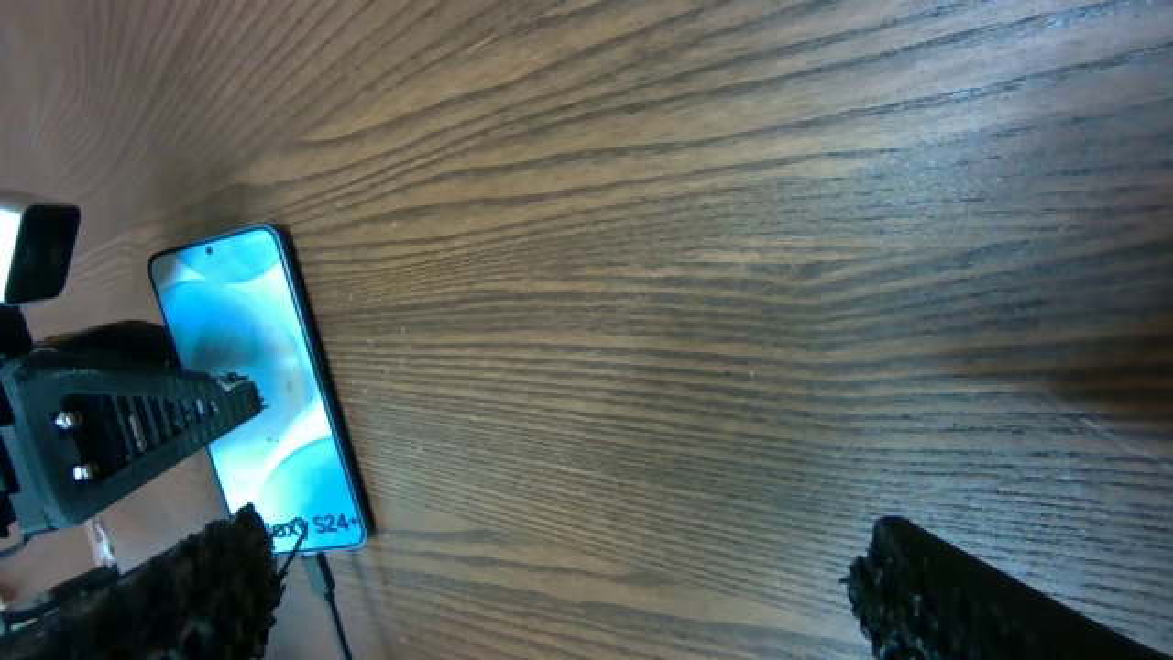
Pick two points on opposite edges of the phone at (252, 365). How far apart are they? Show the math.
Physical span: about 15.7 cm
Edge pixels: (214, 239), (308, 550)
Apparent span = sqrt((308 - 214)^2 + (550 - 239)^2) = 325 px
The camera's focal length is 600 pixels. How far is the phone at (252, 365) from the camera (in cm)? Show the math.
Depth = focal length * physical span / apparent span = 600 * 15.7 / 325 = 29.0 cm
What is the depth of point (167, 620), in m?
0.07
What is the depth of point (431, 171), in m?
0.20
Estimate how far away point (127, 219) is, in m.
0.40
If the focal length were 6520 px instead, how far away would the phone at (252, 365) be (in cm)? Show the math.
Depth = focal length * physical span / apparent span = 6520 * 15.7 / 325 = 315.0 cm
